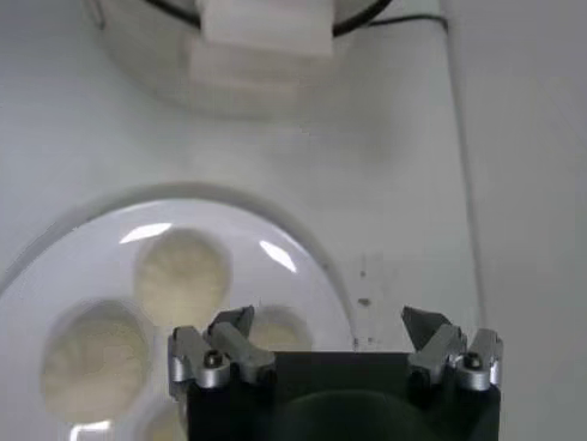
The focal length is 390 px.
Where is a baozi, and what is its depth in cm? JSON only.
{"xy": [181, 275], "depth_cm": 35.4}
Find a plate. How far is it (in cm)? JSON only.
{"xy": [43, 282], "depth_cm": 31.8}
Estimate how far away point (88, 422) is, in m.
0.32
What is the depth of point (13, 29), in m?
0.36
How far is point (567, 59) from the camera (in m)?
0.39
